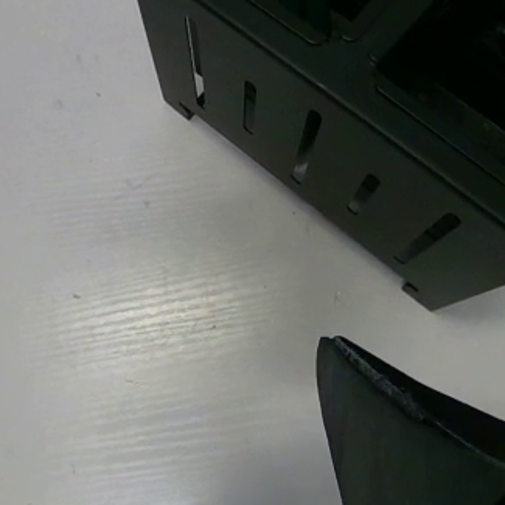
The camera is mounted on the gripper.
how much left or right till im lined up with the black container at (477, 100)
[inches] right 6.2 in
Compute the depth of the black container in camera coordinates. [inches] about 11.9 in
